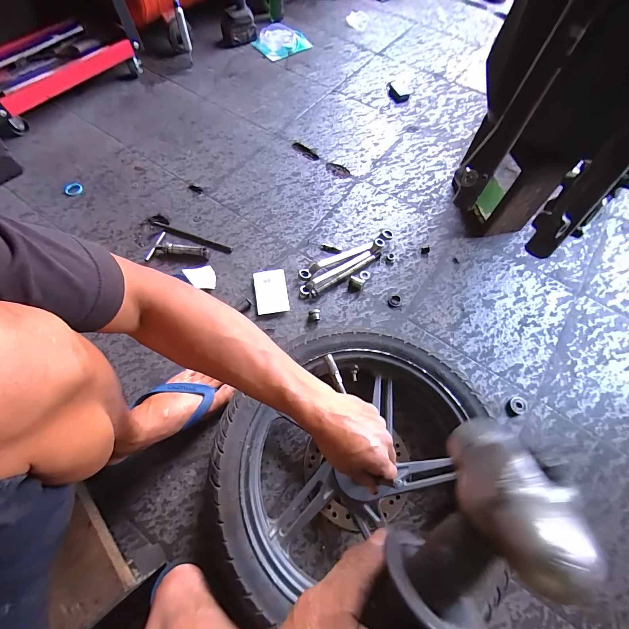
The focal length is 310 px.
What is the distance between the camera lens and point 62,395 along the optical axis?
0.636 feet

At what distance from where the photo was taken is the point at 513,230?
780mm

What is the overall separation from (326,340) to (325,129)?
70.6cm

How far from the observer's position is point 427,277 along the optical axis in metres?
0.722

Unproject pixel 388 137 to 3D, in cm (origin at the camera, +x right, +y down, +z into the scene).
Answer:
(21.6, -52.2, 91.6)

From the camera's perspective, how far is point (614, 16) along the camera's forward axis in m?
0.378

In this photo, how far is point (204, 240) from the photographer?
0.738 meters

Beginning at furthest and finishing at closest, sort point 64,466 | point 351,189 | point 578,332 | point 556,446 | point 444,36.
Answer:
point 444,36 → point 351,189 → point 578,332 → point 556,446 → point 64,466

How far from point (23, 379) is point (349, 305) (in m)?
0.574

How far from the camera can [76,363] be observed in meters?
0.202

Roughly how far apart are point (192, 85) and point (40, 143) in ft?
1.601

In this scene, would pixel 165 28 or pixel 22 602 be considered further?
pixel 165 28

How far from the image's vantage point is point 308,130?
93.5 cm

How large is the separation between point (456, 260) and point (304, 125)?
0.613m

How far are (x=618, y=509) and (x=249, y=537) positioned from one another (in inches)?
24.32

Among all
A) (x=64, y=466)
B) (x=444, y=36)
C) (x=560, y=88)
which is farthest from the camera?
(x=444, y=36)

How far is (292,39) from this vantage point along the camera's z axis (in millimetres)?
1097

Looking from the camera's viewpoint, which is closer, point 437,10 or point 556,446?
point 556,446

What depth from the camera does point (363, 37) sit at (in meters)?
1.121

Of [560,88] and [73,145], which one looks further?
[73,145]

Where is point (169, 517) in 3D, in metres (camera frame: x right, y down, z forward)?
(-0.239, 0.335, 0.513)

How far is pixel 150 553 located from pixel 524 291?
87.5 cm

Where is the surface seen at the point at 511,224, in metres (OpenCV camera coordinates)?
(0.479, -0.219, 0.759)
